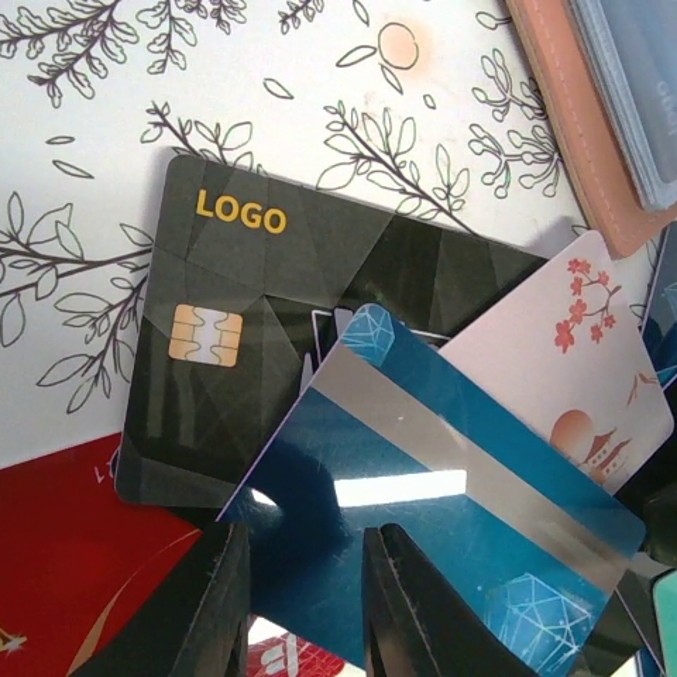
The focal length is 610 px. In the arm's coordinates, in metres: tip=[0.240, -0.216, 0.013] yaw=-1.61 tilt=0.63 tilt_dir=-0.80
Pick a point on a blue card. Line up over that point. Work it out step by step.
Blue card: pixel (399, 450)
Spot straight below the gripper: (292, 546)
Gap right in the image ≈ 0.019 m
Gap up in the image ≈ 0.014 m
Image right, in the arm's axes = (cos(yaw), sin(yaw)) = (cos(-1.61), sin(-1.61)) = (-0.039, -0.999)
Image up, in the arm's axes = (-sin(yaw), cos(yaw)) = (0.999, -0.039)
Move = gap right · image right + gap up · image up = 0.019 · (-0.039, -0.999) + 0.014 · (0.999, -0.039) = (0.013, -0.020) m
Goal = tip + move = (0.240, -0.216) + (0.013, -0.020) = (0.253, -0.236) m
Distance to move = √(0.013² + (-0.020)²) = 0.024 m
Lined up already (within 0.02 m)? 0.024 ≥ 0.02, so no
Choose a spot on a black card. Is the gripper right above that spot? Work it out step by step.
Black card: pixel (274, 254)
Spot straight below the gripper: (292, 546)
Gap right in the image ≈ -0.002 m
Gap up in the image ≈ 0.048 m
Image right, in the arm's axes = (cos(yaw), sin(yaw)) = (cos(-1.61), sin(-1.61)) = (-0.039, -0.999)
Image up, in the arm's axes = (-sin(yaw), cos(yaw)) = (0.999, -0.039)
Move = gap right · image right + gap up · image up = -0.002 · (-0.039, -0.999) + 0.048 · (0.999, -0.039) = (0.048, 0.000) m
Goal = tip + move = (0.240, -0.216) + (0.048, 0.000) = (0.288, -0.216) m
Distance to move = √(0.048² + 0.000²) = 0.048 m
Lined up (within 0.02 m)? 0.048 ≥ 0.02, so no
